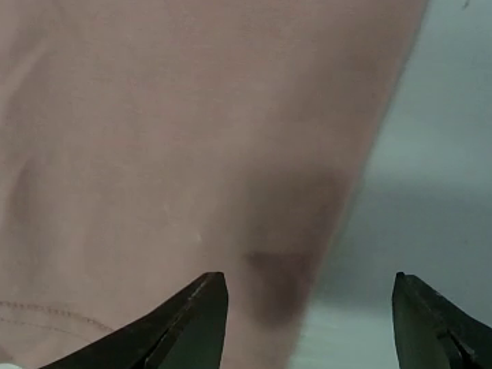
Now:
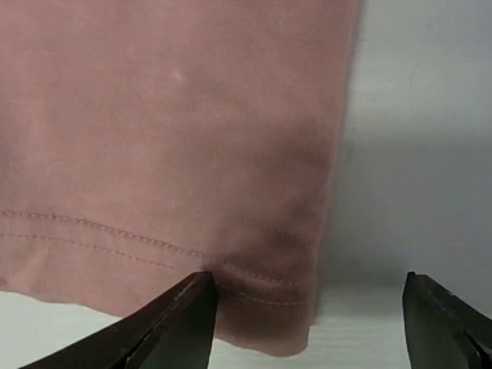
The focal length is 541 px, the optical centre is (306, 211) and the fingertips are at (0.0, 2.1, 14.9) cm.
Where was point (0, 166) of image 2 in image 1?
[37, 270]
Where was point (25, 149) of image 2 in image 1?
[60, 259]
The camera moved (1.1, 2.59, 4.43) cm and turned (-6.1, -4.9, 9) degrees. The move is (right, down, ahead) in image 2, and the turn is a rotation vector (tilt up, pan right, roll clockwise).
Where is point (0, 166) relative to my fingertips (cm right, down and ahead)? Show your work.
Same point in image 1: (37, 270)
Lens distortion: small
With the camera's turn undone = (37, 270) rotated by (6.1, 4.9, -9) degrees = (102, 247)
Disparity in x = 102 − 0 = 102 px
Pixels from centre = 102 − 306 = -204 px
Depth = (focal length × move right − pixels from centre × move ahead) / disparity = (541 × 1.1 − (-204) × 4.43) / 102 = (595.1 − (-903.72)) / 102 = 1498.82 / 102 = 14.7 cm
Right of the camera = (x − centre x) × depth / focal length = (0 − 306) × 14.7 / 541 = -8.3 cm
Down from the camera = (y − centre y) × depth / focal length = (166 − 211) × 14.7 / 541 = -1.2 cm
From the fingertips = (right, down, depth) − fingertips = (-8.3, -1.2, 14.7) − (0.0, 2.1, 14.9) = (-8.3, -3.3, -0.2) cm
Would the fingertips close on that exact spot? no
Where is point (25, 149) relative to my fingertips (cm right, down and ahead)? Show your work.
Same point in image 1: (60, 259)
Lens distortion: small
With the camera's turn undone = (60, 259) rotated by (6.1, 4.9, -9) degrees = (121, 234)
Disparity in x = 121 − 25 = 96 px
Pixels from centre = 121 − 306 = -185 px
Depth = (focal length × move right − pixels from centre × move ahead) / disparity = (541 × 1.1 − (-185) × 4.43) / 96 = (595.1 − (-819.55)) / 96 = 1414.65 / 96 = 14.7 cm
Right of the camera = (x − centre x) × depth / focal length = (25 − 306) × 14.7 / 541 = -7.6 cm
Down from the camera = (y − centre y) × depth / focal length = (149 − 211) × 14.7 / 541 = -1.7 cm
From the fingertips = (right, down, depth) − fingertips = (-7.6, -1.7, 14.7) − (0.0, 2.1, 14.9) = (-7.6, -3.8, -0.2) cm
Would the fingertips close on that exact spot? no
